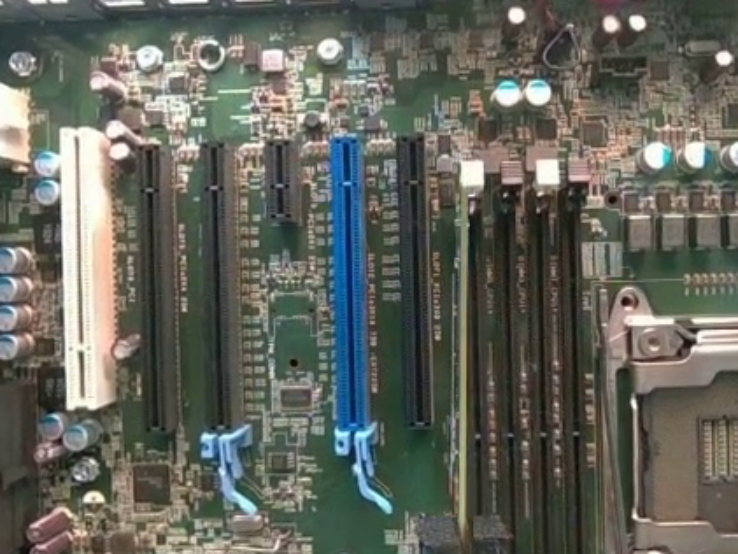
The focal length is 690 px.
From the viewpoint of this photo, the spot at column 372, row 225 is 22.2 cm away.
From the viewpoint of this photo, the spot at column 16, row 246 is 23.3 cm away.
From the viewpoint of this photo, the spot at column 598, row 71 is 21.3 cm away.
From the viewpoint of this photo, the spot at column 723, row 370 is 20.6 cm away.
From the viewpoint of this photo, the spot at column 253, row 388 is 22.7 cm away.
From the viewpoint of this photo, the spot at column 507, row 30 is 21.2 cm away.
